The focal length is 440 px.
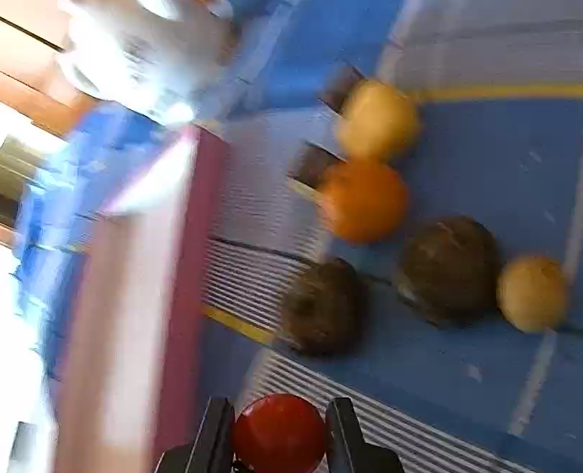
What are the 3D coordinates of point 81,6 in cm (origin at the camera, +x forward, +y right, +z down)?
(40.6, -22.8, -26.4)

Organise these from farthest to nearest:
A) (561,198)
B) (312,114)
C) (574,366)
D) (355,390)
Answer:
(312,114), (355,390), (561,198), (574,366)

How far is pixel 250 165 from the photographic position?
0.32 metres

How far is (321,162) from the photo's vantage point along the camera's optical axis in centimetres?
22.7

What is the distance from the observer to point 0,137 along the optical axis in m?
3.52

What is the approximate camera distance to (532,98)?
18.2 centimetres

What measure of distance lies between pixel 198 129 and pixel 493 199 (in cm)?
24.5

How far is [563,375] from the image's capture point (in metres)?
0.13

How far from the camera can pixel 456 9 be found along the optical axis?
24.3cm

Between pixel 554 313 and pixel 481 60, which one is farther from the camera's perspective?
pixel 481 60

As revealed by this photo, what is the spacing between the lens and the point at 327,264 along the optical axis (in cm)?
20.3

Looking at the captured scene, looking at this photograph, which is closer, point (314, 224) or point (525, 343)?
point (525, 343)

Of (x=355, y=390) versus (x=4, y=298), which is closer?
(x=355, y=390)

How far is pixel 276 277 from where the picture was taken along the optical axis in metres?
0.25

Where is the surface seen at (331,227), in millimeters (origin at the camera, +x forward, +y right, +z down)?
(208, 19, -4)

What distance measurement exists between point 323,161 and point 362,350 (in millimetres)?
98

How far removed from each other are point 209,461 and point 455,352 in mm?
115

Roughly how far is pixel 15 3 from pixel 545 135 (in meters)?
0.94

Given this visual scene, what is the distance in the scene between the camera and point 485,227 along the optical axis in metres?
0.18

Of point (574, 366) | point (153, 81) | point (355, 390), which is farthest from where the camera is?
point (153, 81)

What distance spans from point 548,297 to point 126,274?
0.37 m

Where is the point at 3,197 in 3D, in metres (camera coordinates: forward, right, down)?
(3.786, -2.886, -0.482)

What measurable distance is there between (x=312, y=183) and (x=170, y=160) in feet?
0.66
